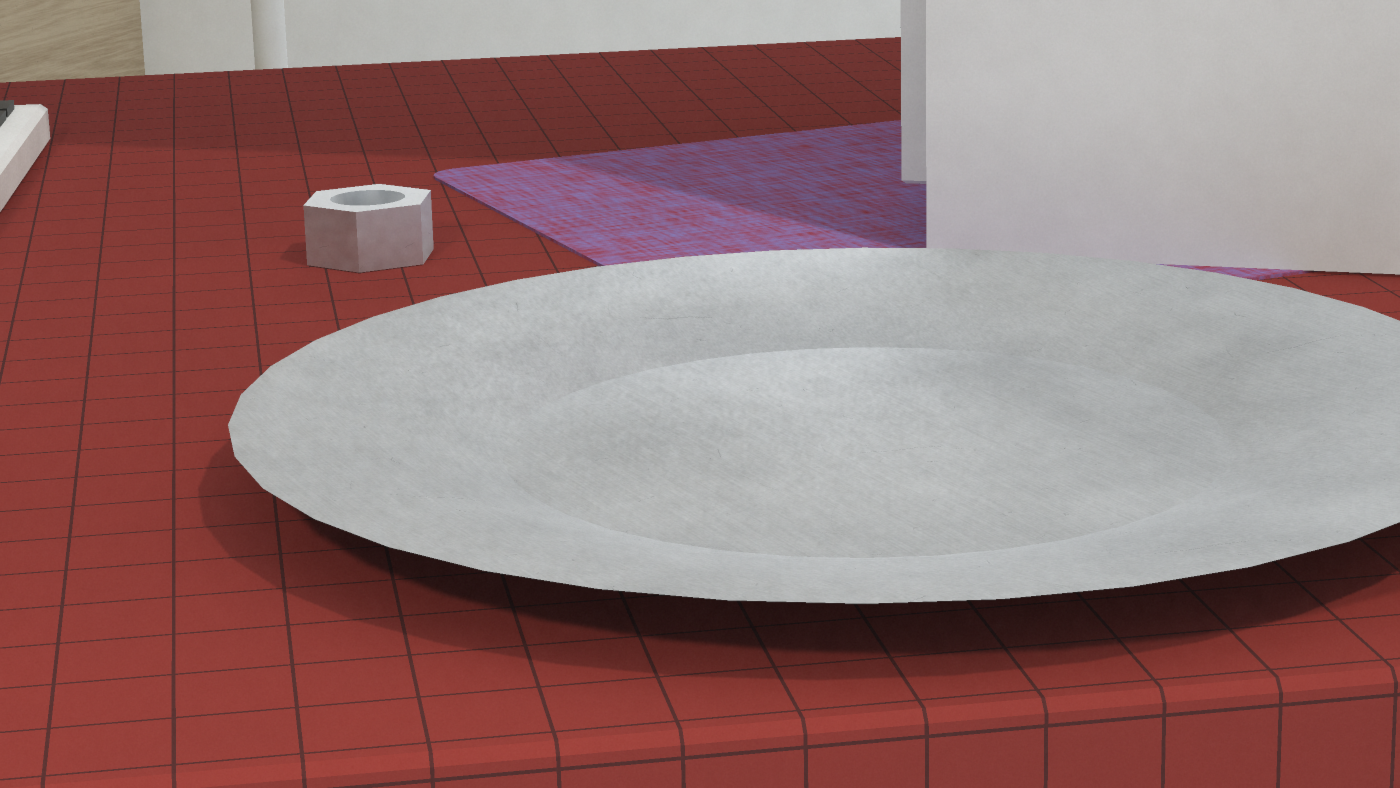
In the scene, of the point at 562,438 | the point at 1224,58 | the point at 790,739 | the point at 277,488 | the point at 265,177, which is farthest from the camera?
the point at 265,177

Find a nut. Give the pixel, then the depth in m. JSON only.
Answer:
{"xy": [368, 228], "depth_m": 0.794}

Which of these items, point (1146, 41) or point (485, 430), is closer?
point (485, 430)

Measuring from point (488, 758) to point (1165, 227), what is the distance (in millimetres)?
357

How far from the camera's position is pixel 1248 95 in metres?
0.763

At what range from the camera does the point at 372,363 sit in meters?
0.653

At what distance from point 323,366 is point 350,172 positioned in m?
0.292

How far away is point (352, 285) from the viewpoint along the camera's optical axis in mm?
784

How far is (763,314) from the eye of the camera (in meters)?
0.703

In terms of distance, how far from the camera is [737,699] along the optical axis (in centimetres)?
49.3

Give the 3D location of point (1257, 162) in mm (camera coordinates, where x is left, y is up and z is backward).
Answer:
(-145, 60, -767)

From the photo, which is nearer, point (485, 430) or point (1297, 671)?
point (1297, 671)

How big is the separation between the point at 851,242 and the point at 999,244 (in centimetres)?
4.5

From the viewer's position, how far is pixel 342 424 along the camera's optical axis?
2.000 ft

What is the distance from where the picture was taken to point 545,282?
715mm

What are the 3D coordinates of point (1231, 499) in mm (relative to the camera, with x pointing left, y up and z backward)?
(-101, -20, -561)

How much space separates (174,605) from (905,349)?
0.210 metres

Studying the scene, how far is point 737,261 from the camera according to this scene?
0.732m
